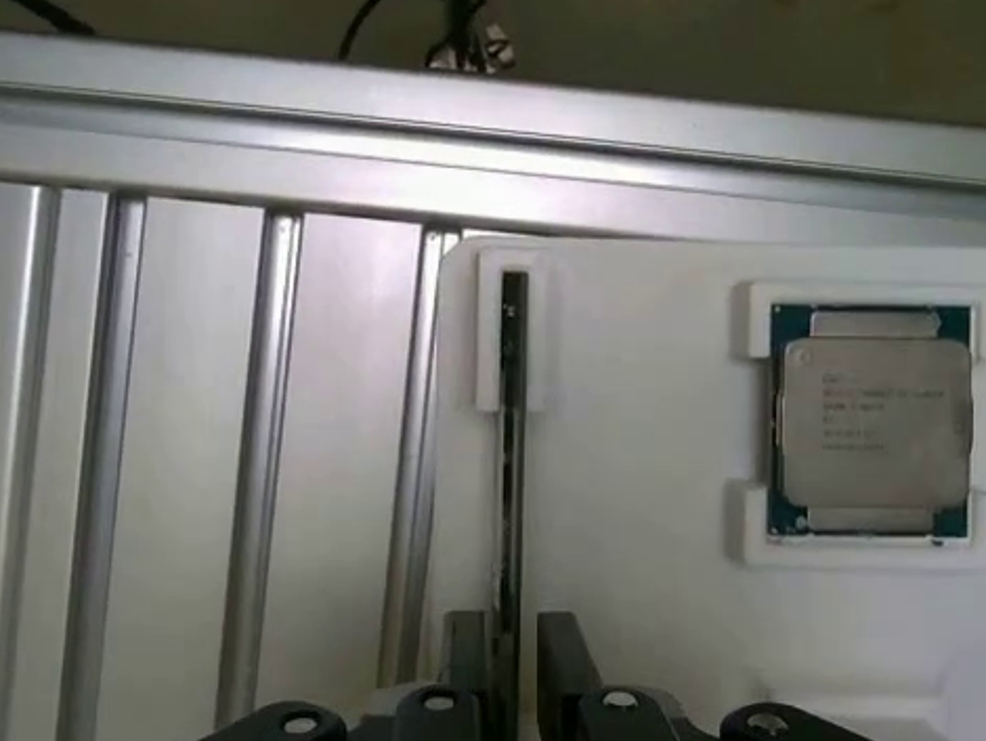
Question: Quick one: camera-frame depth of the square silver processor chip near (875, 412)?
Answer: ~0.180 m

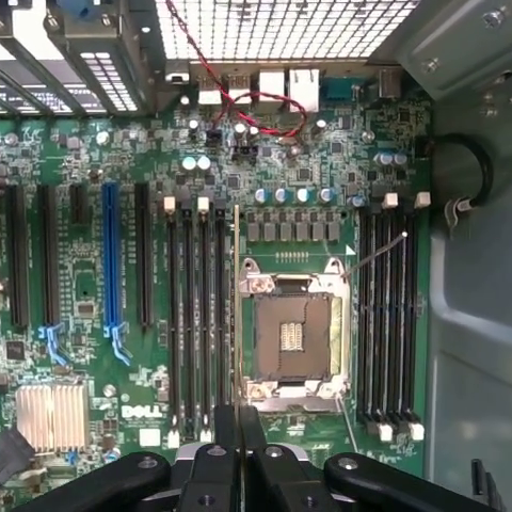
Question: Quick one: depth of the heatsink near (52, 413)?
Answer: ~0.278 m

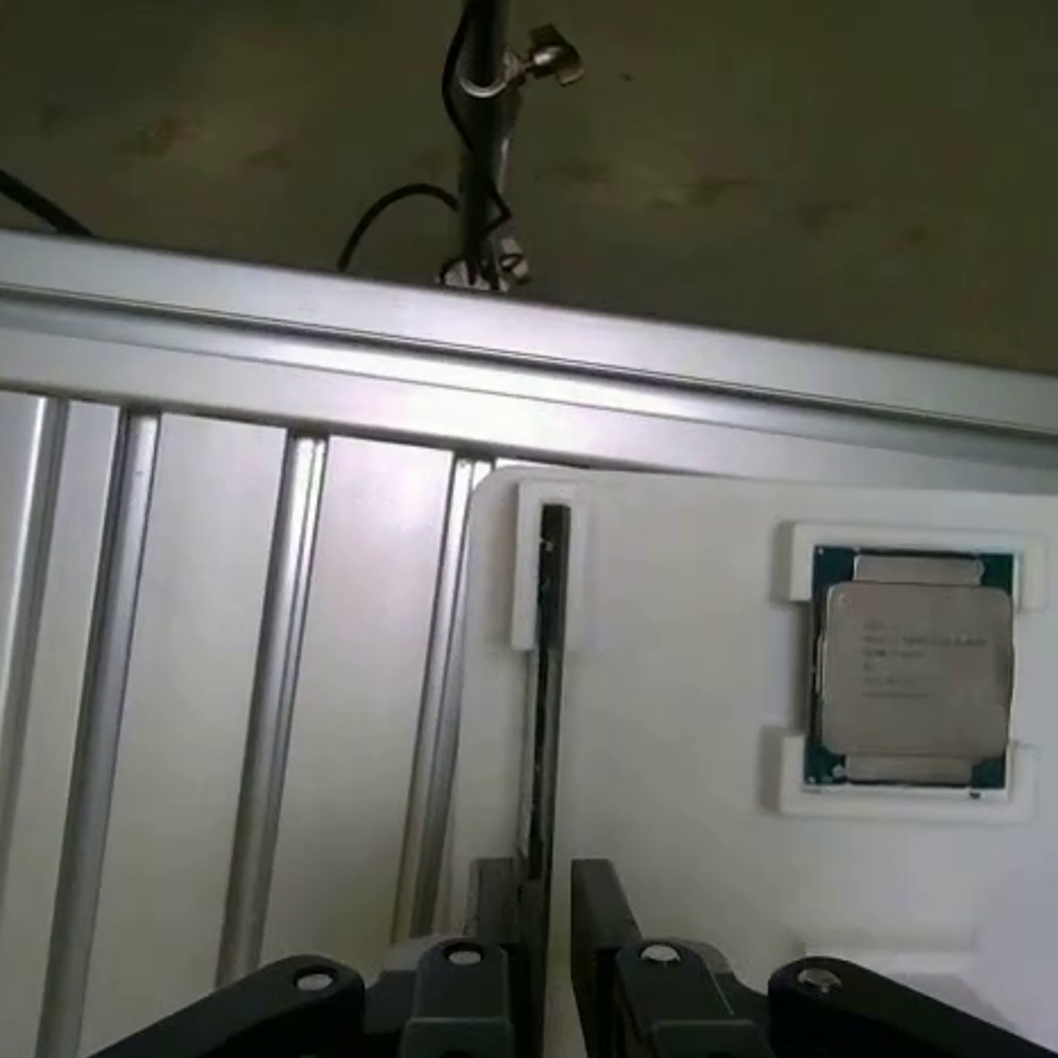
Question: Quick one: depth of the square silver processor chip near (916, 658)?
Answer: ~0.190 m

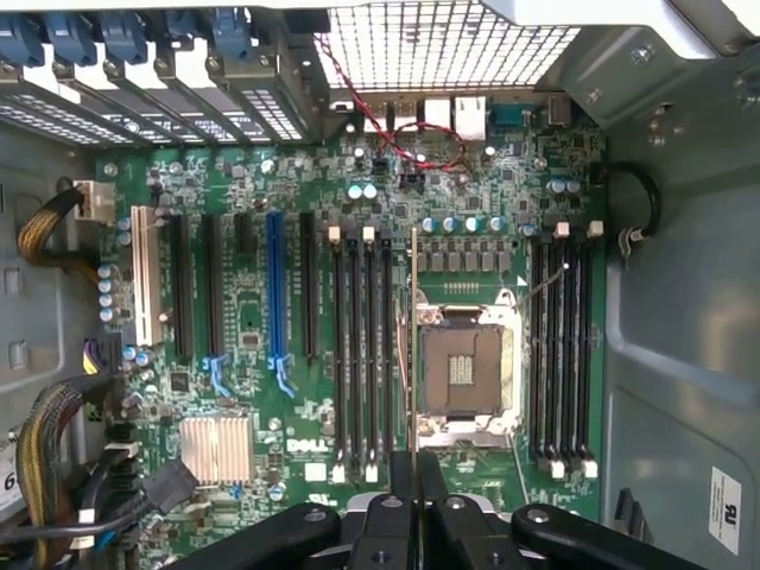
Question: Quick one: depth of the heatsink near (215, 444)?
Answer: ~0.304 m

